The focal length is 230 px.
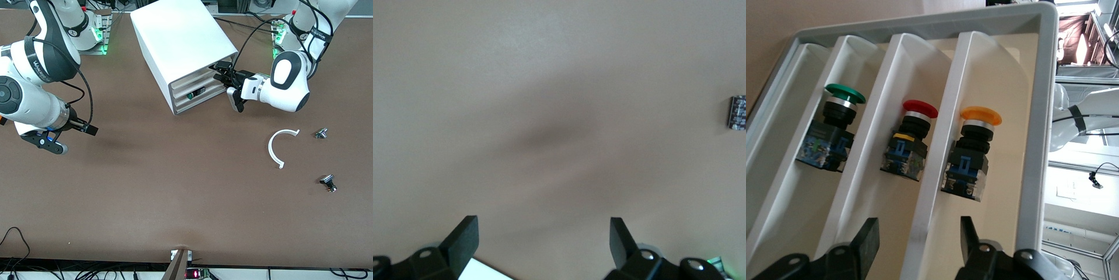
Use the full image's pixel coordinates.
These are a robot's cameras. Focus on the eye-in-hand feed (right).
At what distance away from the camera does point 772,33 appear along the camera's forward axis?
249 millimetres

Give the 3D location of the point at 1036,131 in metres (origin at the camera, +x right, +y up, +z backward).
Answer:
(0.062, 0.007, -0.136)

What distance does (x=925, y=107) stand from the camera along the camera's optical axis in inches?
8.73

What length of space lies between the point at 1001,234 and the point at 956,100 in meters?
0.150

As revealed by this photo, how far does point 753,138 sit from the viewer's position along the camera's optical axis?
22.9 cm

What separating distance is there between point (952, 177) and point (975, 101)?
7.7cm

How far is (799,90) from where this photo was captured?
25.2 cm

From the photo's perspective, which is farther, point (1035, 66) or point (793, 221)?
point (793, 221)

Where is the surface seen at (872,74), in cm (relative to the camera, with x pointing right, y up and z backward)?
(-7.4, 8.2, -27.2)

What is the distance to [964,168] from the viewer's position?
0.182 metres

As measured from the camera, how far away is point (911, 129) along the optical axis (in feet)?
0.723

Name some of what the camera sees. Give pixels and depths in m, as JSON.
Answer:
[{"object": "red-capped button", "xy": [910, 140], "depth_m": 0.212}, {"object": "green-capped button", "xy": [834, 131], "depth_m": 0.199}]

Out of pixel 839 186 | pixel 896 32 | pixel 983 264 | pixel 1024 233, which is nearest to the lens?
pixel 983 264

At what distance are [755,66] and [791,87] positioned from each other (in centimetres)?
3.8

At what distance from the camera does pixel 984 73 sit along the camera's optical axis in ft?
0.682

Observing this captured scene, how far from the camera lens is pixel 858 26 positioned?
0.235m

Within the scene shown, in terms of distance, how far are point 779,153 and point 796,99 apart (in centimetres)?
6.2

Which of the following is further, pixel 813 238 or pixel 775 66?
pixel 775 66
